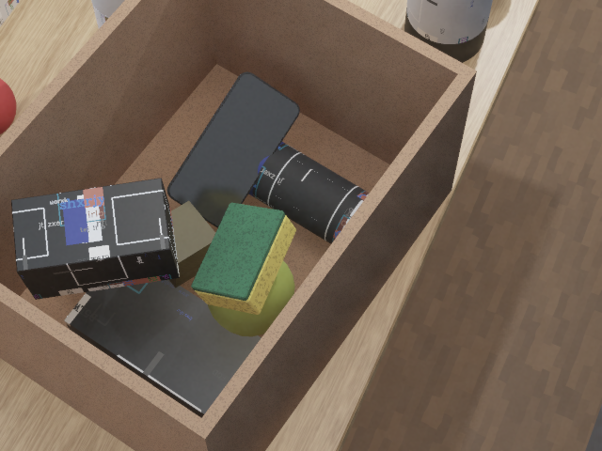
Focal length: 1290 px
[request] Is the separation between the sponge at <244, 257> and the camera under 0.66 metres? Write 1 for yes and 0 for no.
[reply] 0
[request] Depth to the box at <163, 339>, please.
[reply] 1.20 metres.
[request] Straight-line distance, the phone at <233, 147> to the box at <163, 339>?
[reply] 0.20 metres.
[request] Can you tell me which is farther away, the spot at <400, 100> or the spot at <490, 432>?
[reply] The spot at <490, 432>.
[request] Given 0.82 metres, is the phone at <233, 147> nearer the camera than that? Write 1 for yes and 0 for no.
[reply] 0
